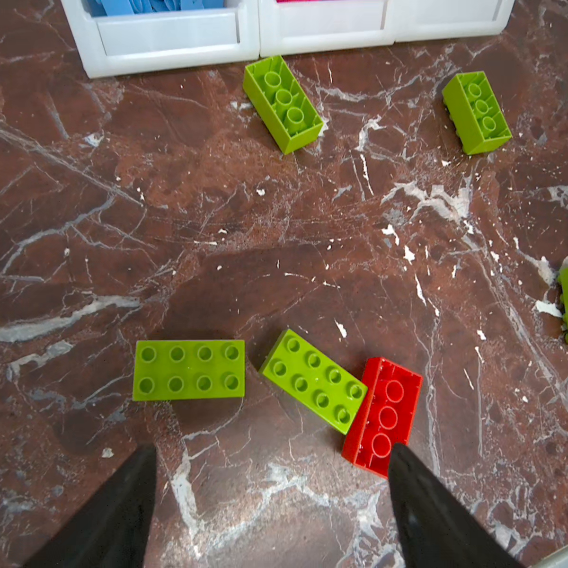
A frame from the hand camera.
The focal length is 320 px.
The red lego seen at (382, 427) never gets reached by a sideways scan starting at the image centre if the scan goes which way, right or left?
left
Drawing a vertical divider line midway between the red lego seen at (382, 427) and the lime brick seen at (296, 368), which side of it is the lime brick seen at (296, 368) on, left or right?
left
